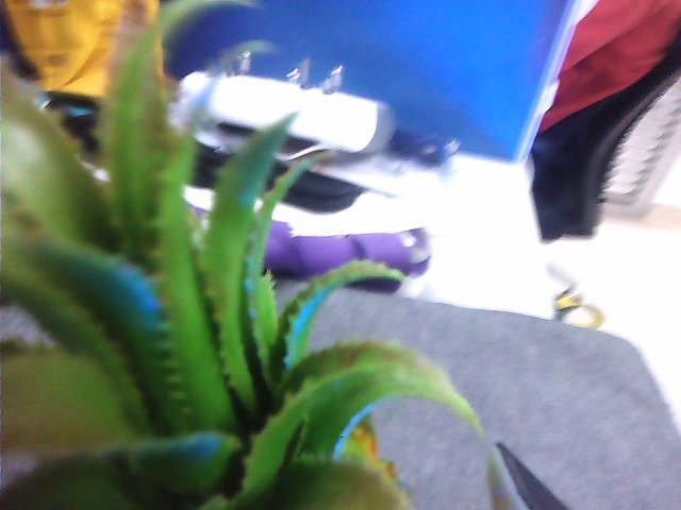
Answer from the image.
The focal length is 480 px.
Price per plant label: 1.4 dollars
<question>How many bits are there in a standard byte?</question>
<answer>Eight bits</answer>
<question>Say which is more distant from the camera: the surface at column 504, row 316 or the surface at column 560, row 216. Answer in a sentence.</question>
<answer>That would be the surface at column 560, row 216.</answer>
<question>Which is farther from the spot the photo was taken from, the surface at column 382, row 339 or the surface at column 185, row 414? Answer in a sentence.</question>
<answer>My answer is the surface at column 382, row 339.</answer>
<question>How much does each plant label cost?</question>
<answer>Each plant label costs 1.4 dollars.</answer>
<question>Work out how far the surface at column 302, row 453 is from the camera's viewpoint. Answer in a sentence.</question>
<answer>It's about 3.5 inches away.</answer>
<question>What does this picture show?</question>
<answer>A green, spiky-leaved plant is close to the camera above a grey surface, with a purple item, white objects and a blue panel behind it.</answer>
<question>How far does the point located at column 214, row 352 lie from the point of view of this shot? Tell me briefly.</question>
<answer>Roughly 3.2 inches from the viewpoint.</answer>
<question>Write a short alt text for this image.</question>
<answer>A spiky green plant in front of a blurry, cluttered background.</answer>
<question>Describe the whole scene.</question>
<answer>A green plant with toothed, pointed leaves fills the left side of the view, over a grey fabric-like surface. Behind it are a purple item, some white and black objects and a large blue panel. Something yellow is at the top left and something red is at the top right, and much of the picture is blurry.</answer>
